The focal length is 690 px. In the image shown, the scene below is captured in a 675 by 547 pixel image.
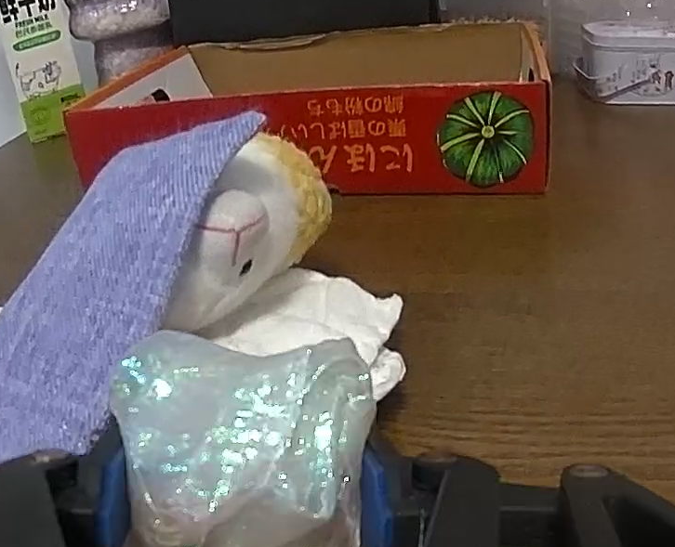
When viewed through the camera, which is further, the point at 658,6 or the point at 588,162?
the point at 658,6

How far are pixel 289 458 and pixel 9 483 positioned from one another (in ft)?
0.150

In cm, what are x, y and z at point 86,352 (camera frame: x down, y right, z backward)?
(2.4, -7.5, -19.9)

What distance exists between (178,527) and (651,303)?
0.254 m

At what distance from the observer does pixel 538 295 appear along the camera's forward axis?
309 mm

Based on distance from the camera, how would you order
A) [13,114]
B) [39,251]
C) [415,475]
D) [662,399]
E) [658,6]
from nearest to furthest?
[415,475]
[662,399]
[39,251]
[658,6]
[13,114]

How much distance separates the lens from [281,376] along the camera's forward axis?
121mm

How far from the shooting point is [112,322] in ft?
0.653

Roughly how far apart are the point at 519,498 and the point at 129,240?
0.157 m

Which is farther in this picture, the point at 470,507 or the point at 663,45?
the point at 663,45

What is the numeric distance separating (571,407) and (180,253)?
0.149m

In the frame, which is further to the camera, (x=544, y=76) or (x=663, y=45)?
(x=663, y=45)

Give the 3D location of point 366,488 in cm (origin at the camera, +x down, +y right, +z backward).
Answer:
(3.5, 0.5, -10.8)

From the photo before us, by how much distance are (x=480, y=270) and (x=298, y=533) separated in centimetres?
24.4

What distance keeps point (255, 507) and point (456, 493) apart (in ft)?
0.114

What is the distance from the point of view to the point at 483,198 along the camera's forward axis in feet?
1.341

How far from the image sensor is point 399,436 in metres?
0.238

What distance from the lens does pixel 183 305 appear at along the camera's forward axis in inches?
8.18

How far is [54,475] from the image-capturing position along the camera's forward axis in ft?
0.292

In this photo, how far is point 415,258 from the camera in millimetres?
351

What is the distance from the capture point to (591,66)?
55.6cm

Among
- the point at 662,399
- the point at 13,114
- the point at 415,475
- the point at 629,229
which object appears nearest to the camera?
the point at 415,475

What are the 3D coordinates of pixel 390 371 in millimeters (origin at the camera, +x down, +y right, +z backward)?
(32, 18, -228)
